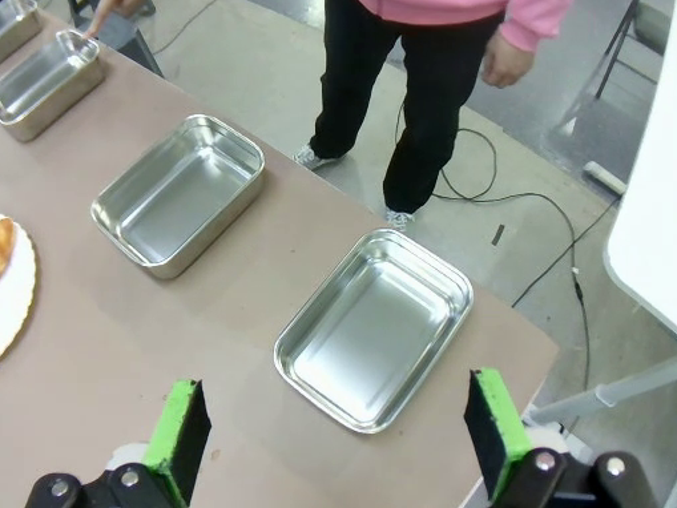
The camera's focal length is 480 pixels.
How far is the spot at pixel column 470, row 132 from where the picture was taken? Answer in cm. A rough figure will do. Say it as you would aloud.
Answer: One hundred eighty-one centimetres
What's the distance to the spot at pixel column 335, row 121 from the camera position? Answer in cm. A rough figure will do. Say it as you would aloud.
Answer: One hundred forty centimetres
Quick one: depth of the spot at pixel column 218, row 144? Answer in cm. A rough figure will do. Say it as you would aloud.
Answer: Fifty-six centimetres
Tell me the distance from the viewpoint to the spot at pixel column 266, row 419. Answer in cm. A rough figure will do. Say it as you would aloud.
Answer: Forty-five centimetres
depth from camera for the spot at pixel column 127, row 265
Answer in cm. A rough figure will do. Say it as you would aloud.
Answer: Fifty-one centimetres
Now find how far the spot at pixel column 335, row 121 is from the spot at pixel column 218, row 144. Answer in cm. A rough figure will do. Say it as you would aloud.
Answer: Eighty-nine centimetres
